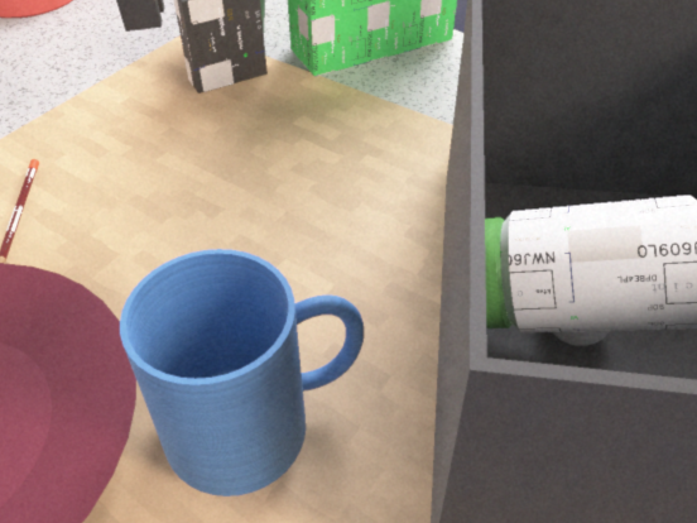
> distance the jar seen at (601, 267) and pixel (193, 63)
0.411 metres
> How far away from the viewer does pixel (505, 198) sit?
0.520 metres
> how far away is the jar seen at (601, 267) from the camera in this shot
0.341 metres
> Depth to the pencil seen at (18, 211), please.
0.509 metres
> is pixel (193, 63) nearer to camera compared to the mug seen at (224, 335)
(Y/N)
N
> Let me know the depth of pixel (203, 411).
0.304 metres
> How far back from the lens is pixel (203, 267)?
0.348 metres
> Need the closer of pixel (15, 250) and pixel (409, 43) to the camera.
Pixel (15, 250)
